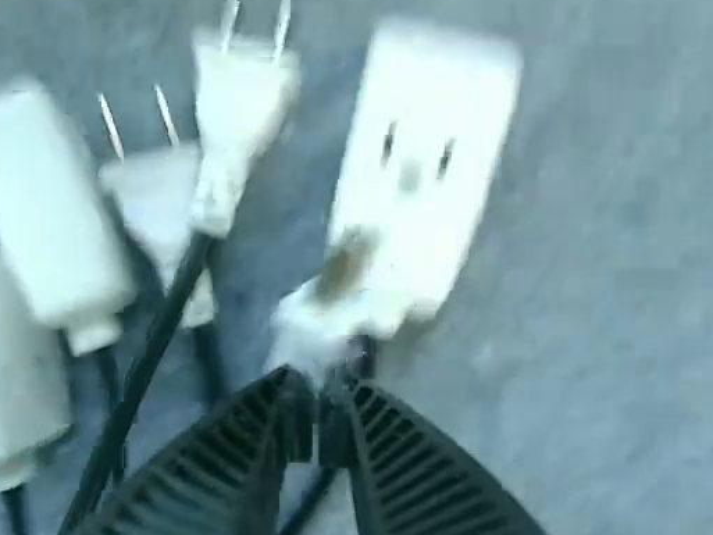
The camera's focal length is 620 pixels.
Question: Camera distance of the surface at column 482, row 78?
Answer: 0.114 meters

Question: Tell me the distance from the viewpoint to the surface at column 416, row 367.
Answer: 0.141 meters

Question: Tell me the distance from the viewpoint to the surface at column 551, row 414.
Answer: 0.135 meters

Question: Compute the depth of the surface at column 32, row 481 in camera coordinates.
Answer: 0.166 meters

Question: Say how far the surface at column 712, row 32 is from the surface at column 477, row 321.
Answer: 0.073 meters

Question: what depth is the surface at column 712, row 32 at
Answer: 0.121 meters

